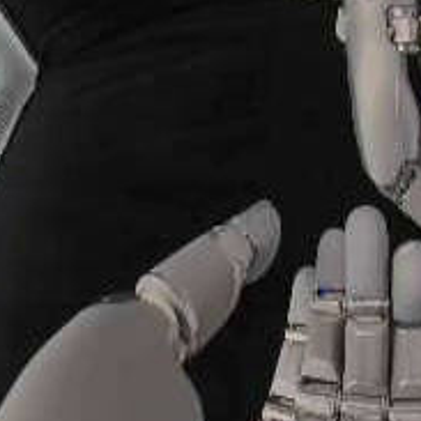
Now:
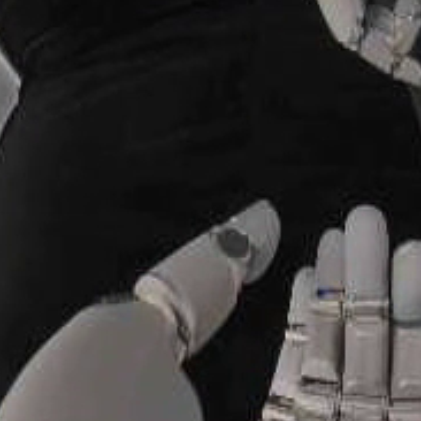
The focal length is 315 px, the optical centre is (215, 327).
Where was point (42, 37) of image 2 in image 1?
[60, 25]
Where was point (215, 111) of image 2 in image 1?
[233, 110]
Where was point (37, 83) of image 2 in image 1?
[54, 71]
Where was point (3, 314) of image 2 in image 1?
[16, 301]
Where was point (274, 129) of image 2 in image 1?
[293, 133]
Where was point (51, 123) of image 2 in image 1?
[68, 111]
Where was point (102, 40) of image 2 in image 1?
[121, 30]
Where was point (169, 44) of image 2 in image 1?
[188, 39]
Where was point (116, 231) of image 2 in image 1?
[131, 225]
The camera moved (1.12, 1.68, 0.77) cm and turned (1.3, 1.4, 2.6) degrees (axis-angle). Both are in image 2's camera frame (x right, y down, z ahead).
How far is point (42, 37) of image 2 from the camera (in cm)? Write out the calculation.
Match in image 1: (60, 25)
Lens distortion: too large to triangulate
Depth by eye ≈ 114.6 cm
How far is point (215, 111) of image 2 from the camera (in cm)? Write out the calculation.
Match in image 1: (233, 110)
Lens distortion: too large to triangulate
Depth by eye ≈ 81.4 cm
